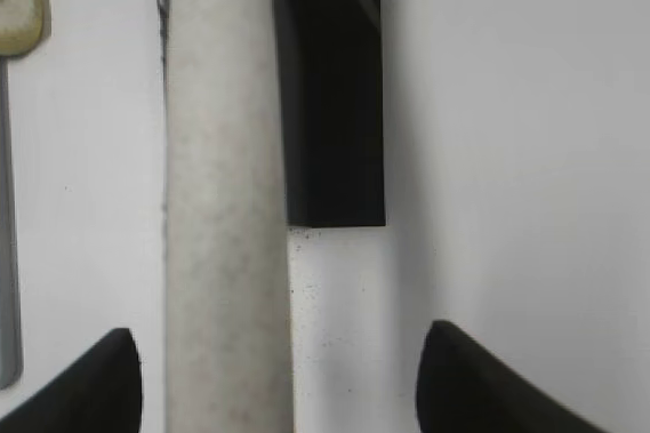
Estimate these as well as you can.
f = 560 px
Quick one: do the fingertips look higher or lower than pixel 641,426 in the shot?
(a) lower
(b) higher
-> (b)
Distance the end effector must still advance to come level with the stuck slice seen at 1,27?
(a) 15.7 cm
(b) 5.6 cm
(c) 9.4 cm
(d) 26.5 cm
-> (a)
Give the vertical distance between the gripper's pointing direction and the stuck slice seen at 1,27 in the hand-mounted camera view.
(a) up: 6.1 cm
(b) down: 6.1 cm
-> (a)
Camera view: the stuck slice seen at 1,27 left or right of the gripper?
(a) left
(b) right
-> (a)
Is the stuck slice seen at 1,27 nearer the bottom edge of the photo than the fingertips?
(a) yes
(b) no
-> (b)
